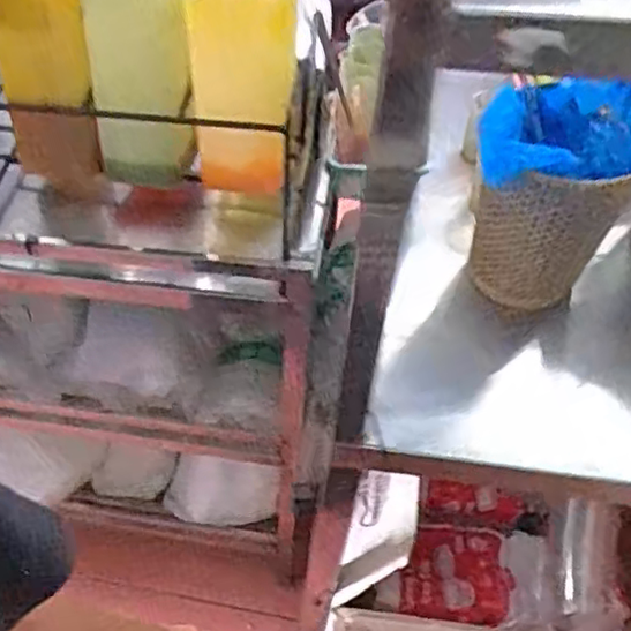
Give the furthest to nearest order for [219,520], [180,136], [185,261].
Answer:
1. [219,520]
2. [185,261]
3. [180,136]

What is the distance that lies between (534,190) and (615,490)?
0.911 feet

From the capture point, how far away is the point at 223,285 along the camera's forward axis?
0.79 m

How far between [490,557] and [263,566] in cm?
46.1

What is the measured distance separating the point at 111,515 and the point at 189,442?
37.4 centimetres

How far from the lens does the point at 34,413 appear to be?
102.7 centimetres

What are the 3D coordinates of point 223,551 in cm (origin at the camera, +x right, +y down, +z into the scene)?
(-16.5, 42.6, 130.1)

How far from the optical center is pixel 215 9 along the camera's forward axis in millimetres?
608

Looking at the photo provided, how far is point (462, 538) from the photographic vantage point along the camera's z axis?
3.365 feet

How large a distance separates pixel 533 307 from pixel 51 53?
0.52m

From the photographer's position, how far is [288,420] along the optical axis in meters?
1.01

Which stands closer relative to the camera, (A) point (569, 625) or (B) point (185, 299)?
(B) point (185, 299)

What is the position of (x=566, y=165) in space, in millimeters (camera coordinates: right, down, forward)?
(198, -116, 661)

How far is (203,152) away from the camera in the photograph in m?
0.70

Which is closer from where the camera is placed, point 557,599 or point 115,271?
point 115,271

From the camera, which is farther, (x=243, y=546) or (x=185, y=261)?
(x=243, y=546)

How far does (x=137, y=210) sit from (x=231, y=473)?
1.728 feet

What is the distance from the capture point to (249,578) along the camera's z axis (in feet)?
4.32

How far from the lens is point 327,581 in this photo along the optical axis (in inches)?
41.62

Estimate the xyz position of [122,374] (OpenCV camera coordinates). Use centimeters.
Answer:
(-26.1, 7.9, 99.1)

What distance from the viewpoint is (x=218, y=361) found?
101.3 centimetres

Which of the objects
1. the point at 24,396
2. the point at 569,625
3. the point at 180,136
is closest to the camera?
the point at 180,136

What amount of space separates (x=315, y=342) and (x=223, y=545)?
1.721 ft
